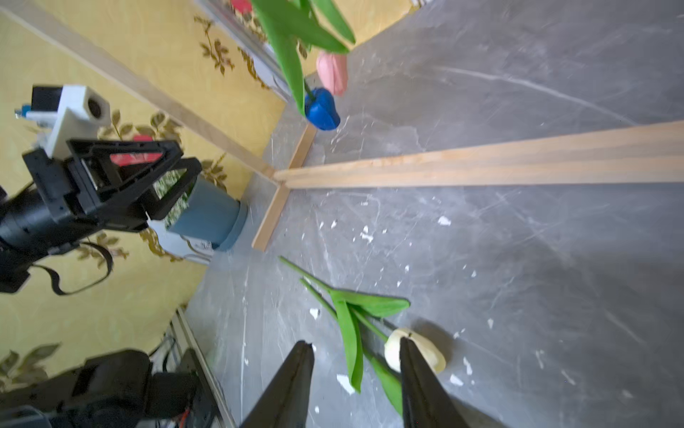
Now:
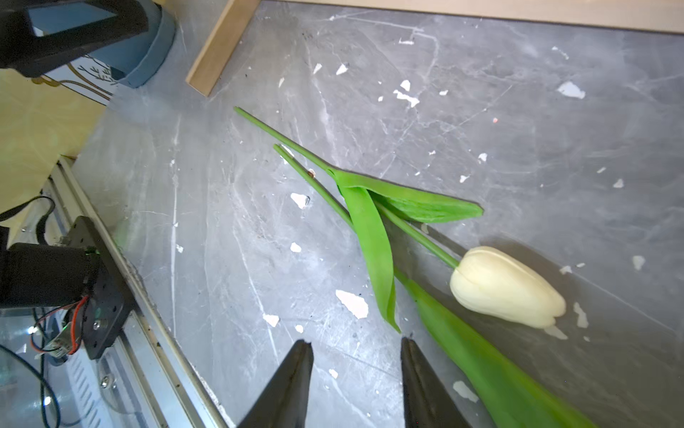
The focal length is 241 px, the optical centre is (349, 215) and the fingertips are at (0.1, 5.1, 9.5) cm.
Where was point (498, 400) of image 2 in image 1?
out of view
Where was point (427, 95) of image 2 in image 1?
[376, 233]
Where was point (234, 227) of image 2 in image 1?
[278, 339]
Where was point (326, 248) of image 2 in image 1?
[330, 345]
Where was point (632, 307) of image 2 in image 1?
[492, 354]
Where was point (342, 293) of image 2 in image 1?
[340, 377]
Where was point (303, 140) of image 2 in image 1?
[315, 272]
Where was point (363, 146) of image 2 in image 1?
[347, 271]
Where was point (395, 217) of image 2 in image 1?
[361, 316]
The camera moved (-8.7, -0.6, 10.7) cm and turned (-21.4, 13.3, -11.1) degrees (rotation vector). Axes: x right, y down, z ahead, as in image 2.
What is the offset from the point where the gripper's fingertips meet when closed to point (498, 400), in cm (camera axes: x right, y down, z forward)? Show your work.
Match in image 1: out of view, so can't triangulate
Estimated depth ≈ 11.0 cm
Right of the camera ≈ 6.8 cm
Down from the camera ≈ 7.9 cm
From the fingertips = (right, down, depth) - fingertips = (6.8, 7.9, 11.0) - (0.1, 5.1, 9.5) = (6.7, 2.8, 1.5) cm
Would the fingertips close on that exact spot? no
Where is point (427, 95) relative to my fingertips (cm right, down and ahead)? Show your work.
Match in image 1: (376, 233)
Lens distortion: small
Corrected for the turn = (376, 233) rotated by (21.4, -13.3, 11.1) degrees = (324, 140)
Shift in x = 324 - 427 = -103 px
Pixels from centre = 324 - 349 = -25 px
Depth = (focal length · move right - pixels from centre · move ahead) / shift = (241 · (-8.7) - (-25) · 10.7) / (-103) = (-2096.7 - (-267.5)) / (-103) = -1829.2 / (-103) = 17.8 cm
Right of the camera ≈ 5.8 cm
Down from the camera ≈ -8.3 cm
From the fingertips = (right, down, depth) - fingertips = (5.8, -8.3, 17.8) - (0.1, 5.1, 9.5) = (5.7, -13.4, 8.3) cm
Would the fingertips close on that exact spot? no
